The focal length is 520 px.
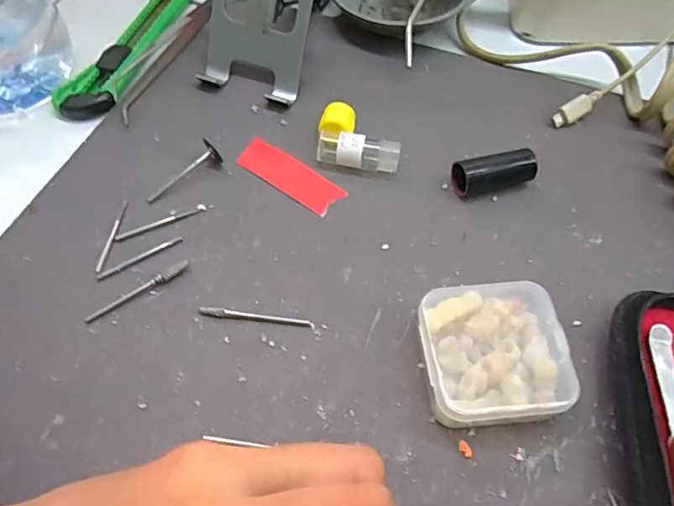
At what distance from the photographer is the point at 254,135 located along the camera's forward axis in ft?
0.963

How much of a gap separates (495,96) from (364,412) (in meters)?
0.208

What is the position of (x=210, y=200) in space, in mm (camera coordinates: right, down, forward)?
(-66, -27, 270)

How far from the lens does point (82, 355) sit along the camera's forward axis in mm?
222

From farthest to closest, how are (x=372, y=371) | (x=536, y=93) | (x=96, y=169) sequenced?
(x=536, y=93) → (x=96, y=169) → (x=372, y=371)

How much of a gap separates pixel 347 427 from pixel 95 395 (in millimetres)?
106

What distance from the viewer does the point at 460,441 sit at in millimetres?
206

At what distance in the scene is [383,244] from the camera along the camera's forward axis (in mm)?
257

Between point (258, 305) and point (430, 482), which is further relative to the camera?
point (258, 305)

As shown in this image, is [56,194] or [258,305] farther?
[56,194]

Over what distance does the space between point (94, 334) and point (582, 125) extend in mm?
280

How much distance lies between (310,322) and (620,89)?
232mm

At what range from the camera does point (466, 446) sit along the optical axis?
205 millimetres

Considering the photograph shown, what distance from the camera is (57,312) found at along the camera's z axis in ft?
0.758

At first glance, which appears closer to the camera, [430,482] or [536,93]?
[430,482]

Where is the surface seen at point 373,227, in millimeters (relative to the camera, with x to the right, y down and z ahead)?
(18, -12, 262)

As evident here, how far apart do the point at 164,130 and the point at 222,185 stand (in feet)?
0.176

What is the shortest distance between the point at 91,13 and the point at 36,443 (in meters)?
0.308

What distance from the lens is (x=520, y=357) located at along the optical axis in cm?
22.0

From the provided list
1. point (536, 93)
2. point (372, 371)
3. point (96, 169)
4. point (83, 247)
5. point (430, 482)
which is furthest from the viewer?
point (536, 93)

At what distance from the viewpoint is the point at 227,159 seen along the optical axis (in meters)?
0.282

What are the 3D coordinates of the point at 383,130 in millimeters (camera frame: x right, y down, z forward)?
(26, -68, 295)

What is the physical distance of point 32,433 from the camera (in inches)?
8.01
